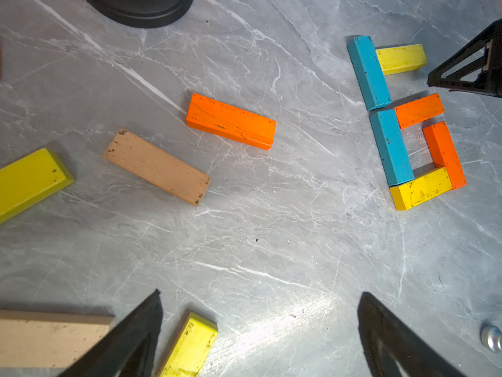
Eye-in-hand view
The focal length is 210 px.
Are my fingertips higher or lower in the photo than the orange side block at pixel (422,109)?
lower

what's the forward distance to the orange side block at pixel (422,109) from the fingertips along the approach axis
0.236 m

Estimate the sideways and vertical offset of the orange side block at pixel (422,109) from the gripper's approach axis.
right 0.219 m, then up 0.045 m

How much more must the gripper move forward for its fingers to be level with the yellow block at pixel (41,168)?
0.092 m

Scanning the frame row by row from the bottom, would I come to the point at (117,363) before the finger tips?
yes

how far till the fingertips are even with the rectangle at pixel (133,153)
0.114 m

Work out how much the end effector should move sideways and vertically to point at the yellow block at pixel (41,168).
left 0.174 m, then up 0.024 m

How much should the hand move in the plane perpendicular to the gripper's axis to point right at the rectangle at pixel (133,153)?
left 0.112 m, then up 0.028 m

